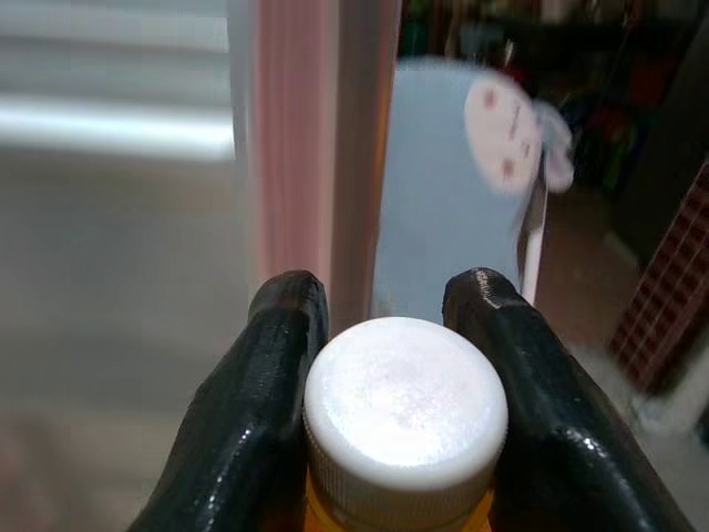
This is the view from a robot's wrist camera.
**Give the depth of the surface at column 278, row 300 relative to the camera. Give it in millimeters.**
Estimated at 77 millimeters.

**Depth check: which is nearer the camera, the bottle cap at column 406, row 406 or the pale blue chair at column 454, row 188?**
It's the bottle cap.

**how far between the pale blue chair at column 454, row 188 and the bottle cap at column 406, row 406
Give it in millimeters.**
The distance is about 559 millimeters.

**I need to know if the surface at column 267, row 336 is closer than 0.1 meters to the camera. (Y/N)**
Y

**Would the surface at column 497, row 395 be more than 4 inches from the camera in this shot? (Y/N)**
N

